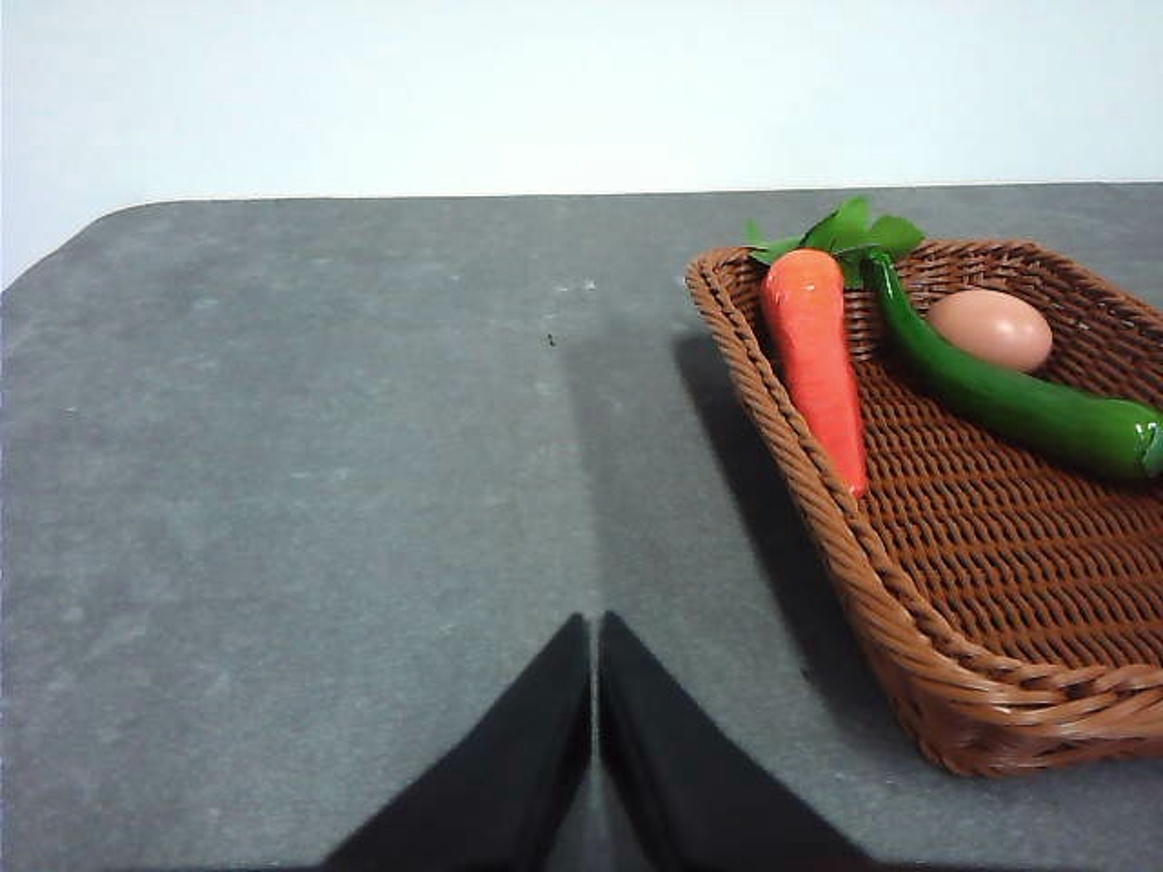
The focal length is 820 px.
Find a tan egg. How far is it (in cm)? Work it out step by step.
Position in the image: (991, 329)
Opposite edges: (938, 301), (1050, 351)
Size in the image = sqrt((1050 - 938)^2 + (351 - 301)^2) = 123 px
True size ≈ 5.6 cm
Depth = focal length * true size / size in the image = 820 * 5.6 / 123 = 37.3 cm
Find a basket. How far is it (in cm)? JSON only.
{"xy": [854, 545], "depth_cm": 22.8}
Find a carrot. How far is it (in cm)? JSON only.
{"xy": [818, 355], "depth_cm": 35.4}
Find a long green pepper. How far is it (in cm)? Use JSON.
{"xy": [1018, 404], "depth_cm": 35.3}
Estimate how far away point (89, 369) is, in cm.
43.7
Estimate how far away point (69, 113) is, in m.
0.630
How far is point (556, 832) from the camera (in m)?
0.092
